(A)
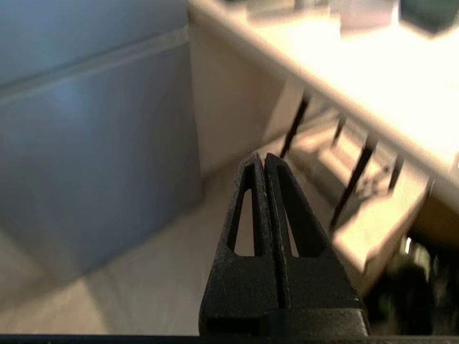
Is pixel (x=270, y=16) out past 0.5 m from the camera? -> yes
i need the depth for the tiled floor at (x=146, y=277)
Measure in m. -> Roughly 1.23 m.
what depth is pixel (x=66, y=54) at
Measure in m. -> Looks like 0.64 m.
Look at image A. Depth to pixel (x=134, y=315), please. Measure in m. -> That's 1.15 m.
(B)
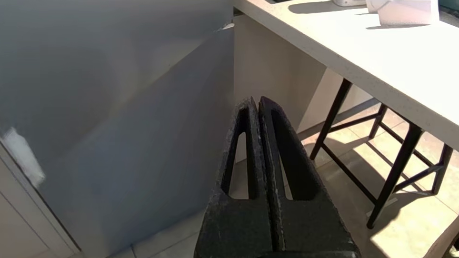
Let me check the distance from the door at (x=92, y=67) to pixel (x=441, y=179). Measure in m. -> It comes to 1.43 m.
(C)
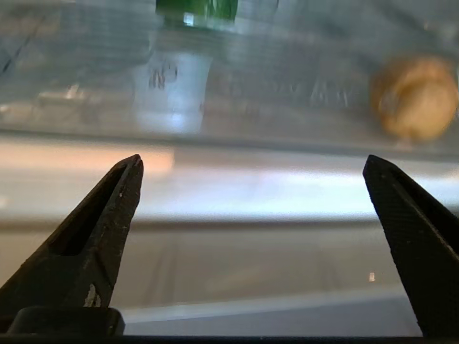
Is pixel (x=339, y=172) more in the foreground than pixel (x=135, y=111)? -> no
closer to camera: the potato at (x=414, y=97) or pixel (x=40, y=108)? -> It's pixel (x=40, y=108).
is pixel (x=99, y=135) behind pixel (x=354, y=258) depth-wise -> no
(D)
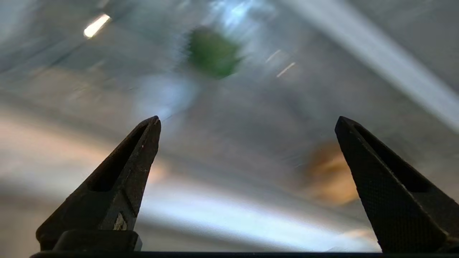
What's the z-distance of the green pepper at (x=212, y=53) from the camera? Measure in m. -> Estimated at 0.17 m.
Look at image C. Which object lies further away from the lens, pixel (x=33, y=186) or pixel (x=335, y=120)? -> Pixel (x=335, y=120) is farther.
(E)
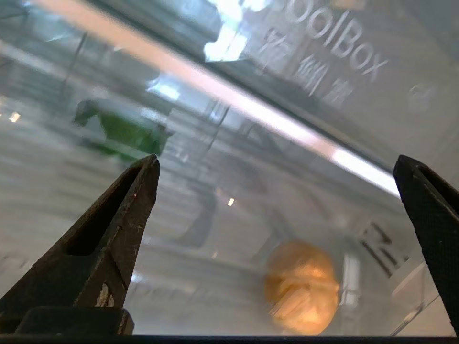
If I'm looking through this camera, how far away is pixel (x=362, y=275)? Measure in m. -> About 0.28 m from the camera.
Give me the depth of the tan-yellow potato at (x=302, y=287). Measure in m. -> 0.26 m from the camera.
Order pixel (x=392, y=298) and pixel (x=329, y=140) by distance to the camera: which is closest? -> Pixel (x=329, y=140) is nearer.
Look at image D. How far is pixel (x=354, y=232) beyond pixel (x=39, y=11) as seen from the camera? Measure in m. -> By about 0.17 m.
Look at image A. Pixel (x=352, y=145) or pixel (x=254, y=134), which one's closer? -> Closer: pixel (x=254, y=134)
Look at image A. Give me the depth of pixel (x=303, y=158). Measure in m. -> The camera is 1.64 m from pixel (x=303, y=158).
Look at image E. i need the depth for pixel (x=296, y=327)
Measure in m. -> 0.26 m, roughly.
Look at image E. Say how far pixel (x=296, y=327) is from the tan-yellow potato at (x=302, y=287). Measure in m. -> I get 0.04 m.
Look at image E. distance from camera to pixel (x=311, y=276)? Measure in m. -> Somewhere near 0.26 m.
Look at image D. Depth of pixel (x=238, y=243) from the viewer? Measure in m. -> 0.26 m.
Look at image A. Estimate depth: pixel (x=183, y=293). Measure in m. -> Around 1.20 m.
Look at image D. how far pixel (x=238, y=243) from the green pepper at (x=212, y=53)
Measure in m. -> 0.20 m
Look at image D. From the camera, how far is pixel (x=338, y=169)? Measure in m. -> Pixel (x=338, y=169) sits about 0.27 m away.
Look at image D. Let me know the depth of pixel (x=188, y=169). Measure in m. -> Around 0.22 m.
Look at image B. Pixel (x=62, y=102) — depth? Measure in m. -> Estimated at 0.72 m.
